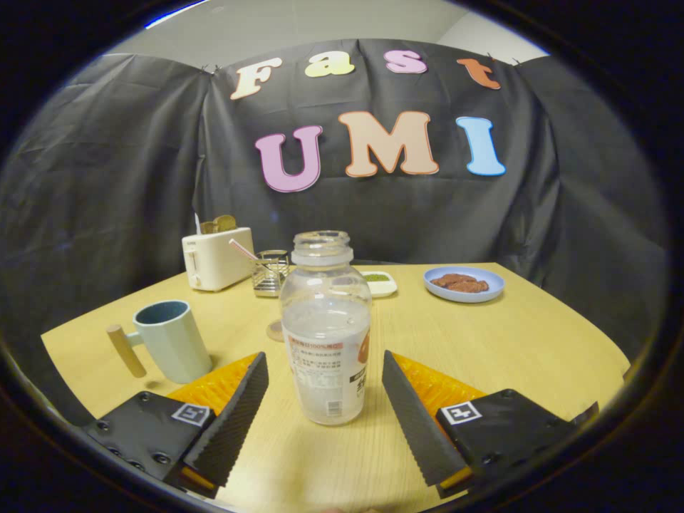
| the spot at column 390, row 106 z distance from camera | 71.4 cm |
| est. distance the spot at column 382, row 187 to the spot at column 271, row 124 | 60.0 cm |
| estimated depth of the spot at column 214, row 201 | 100.2 cm |
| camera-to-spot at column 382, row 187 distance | 80.2 cm |
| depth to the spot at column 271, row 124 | 84.8 cm |
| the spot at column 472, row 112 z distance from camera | 63.8 cm |
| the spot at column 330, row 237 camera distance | 13.7 cm |
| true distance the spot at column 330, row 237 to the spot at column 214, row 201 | 110.6 cm |
